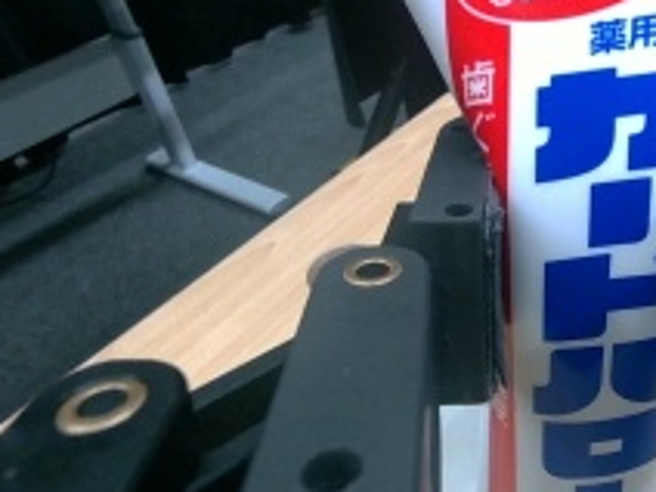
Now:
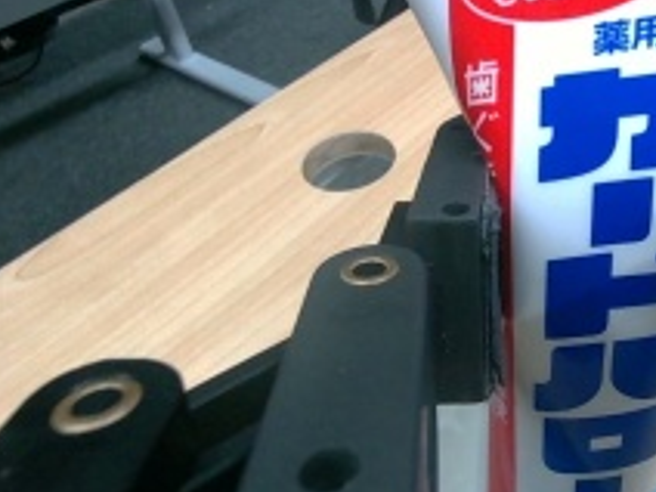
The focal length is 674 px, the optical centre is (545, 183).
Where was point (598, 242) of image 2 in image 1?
moved
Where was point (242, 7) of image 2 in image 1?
[242, 115]
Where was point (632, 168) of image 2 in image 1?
moved
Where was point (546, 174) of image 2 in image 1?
moved
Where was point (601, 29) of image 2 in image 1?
moved
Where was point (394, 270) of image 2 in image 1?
on the gripper
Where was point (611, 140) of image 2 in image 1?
moved
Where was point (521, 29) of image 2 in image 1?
moved
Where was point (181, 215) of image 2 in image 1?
[210, 321]
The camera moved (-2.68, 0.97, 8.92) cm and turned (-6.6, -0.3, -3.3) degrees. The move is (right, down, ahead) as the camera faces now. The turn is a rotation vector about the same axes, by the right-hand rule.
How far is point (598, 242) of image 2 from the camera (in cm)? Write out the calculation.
Same point in image 1: it moved, so can't triangulate
Depth ≈ 9.2 cm
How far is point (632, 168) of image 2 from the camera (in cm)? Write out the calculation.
Same point in image 1: it moved, so can't triangulate
Depth ≈ 8.7 cm
